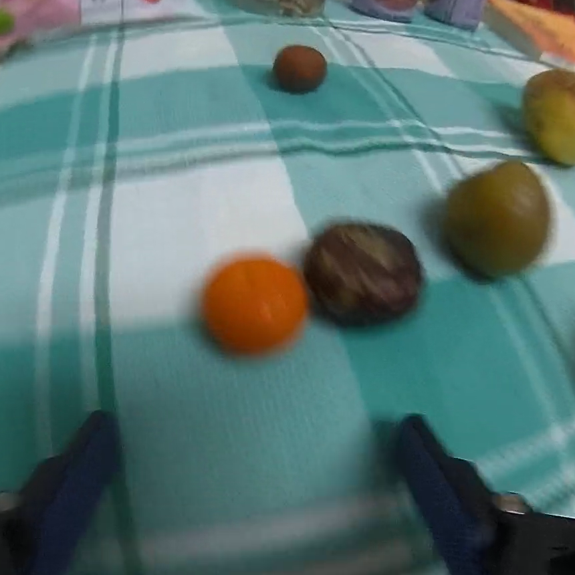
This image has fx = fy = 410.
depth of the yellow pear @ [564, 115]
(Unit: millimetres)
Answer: Estimated at 174 mm.
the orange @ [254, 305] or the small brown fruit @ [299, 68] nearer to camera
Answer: The orange is closer to the camera.
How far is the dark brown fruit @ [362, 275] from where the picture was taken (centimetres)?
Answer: The depth is 12.4 cm.
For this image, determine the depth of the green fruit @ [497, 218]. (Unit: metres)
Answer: It's about 0.128 m away.
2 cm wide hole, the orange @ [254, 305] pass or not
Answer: No.
